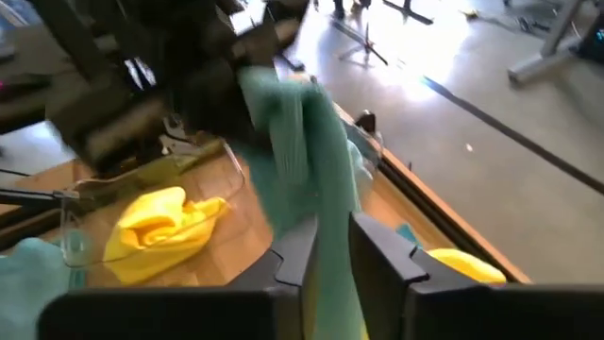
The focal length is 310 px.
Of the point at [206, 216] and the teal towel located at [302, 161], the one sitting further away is the point at [206, 216].
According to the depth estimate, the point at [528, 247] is 1.33 metres from the camera.
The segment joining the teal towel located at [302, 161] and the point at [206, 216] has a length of 0.40 metres.
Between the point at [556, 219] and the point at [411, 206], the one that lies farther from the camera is the point at [556, 219].
